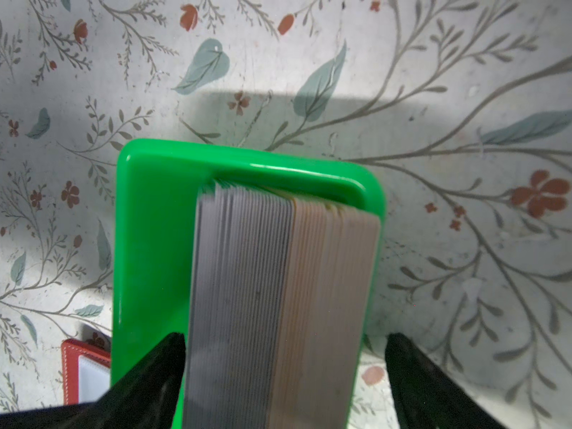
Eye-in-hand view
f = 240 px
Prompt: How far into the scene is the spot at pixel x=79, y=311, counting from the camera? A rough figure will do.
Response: 17 centimetres

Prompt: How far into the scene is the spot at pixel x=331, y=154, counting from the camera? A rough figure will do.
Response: 11 centimetres

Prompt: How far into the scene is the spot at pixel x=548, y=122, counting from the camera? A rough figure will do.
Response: 8 centimetres

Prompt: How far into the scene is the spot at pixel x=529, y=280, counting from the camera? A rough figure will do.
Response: 9 centimetres

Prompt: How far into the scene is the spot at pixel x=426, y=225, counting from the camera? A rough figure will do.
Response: 10 centimetres

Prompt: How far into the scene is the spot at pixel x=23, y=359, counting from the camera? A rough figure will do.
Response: 20 centimetres

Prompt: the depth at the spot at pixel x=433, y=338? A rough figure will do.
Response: 10 centimetres

